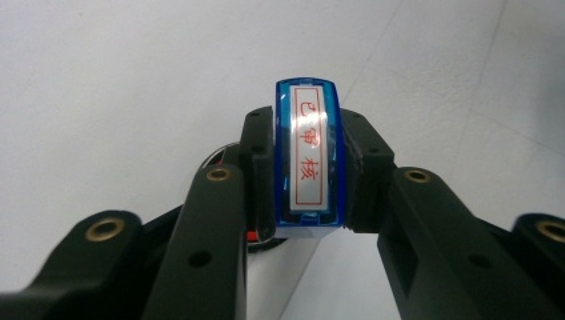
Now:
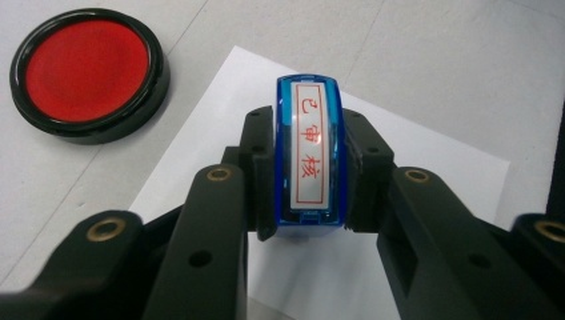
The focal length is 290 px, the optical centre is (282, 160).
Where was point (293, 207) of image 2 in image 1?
moved
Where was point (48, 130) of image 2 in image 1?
hidden
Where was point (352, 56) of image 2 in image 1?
hidden
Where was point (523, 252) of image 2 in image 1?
on the gripper
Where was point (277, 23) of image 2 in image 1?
hidden
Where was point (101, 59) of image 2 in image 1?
hidden
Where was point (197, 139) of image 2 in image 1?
[331, 255]
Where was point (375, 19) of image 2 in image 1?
[455, 159]
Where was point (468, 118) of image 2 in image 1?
hidden
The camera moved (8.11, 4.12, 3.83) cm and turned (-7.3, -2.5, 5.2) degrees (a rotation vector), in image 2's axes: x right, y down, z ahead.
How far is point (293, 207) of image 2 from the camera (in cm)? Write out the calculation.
Match in image 1: it moved, so can't triangulate
Depth by eye: about 9.5 cm
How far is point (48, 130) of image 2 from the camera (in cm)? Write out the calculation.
Match in image 1: hidden, so can't triangulate
Depth by eye: about 12.6 cm
